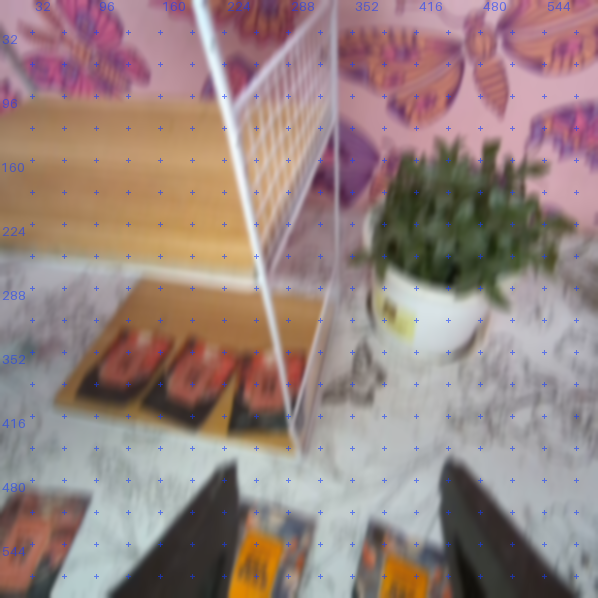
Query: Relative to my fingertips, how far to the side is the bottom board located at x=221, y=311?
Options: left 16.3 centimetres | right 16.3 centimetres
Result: left 16.3 centimetres
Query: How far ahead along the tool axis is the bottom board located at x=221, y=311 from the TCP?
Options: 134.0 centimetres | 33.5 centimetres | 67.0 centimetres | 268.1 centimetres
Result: 33.5 centimetres
